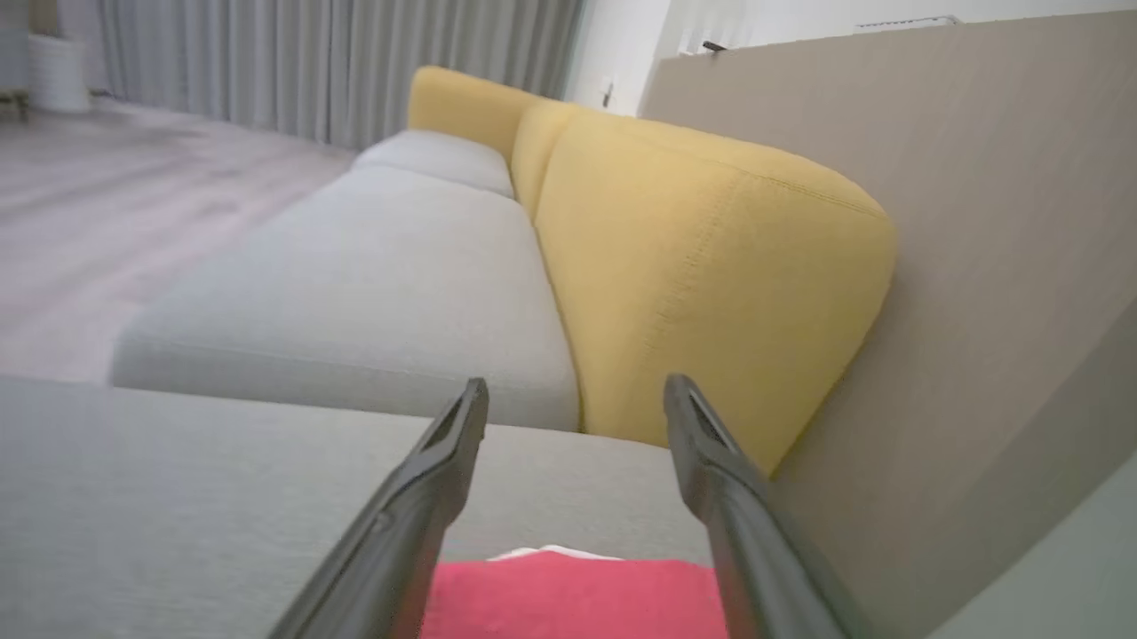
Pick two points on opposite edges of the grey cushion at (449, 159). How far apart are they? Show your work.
True span ≈ 53.0 cm
Edge pixels: (373, 145), (508, 171)
Span in the image = √((508 − 373)² + (171 − 145)²) = 137 px
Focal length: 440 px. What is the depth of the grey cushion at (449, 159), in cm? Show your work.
Distance = focal length × true span ÷ span in the image = 440 × 53.0 ÷ 137 = 170.2 cm
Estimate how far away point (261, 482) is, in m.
0.30
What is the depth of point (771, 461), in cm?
63.8
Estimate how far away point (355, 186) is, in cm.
104.3
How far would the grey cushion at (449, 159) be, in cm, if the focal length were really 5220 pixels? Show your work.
Distance = focal length × true span ÷ span in the image = 5220 × 53.0 ÷ 137 = 2019.4 cm
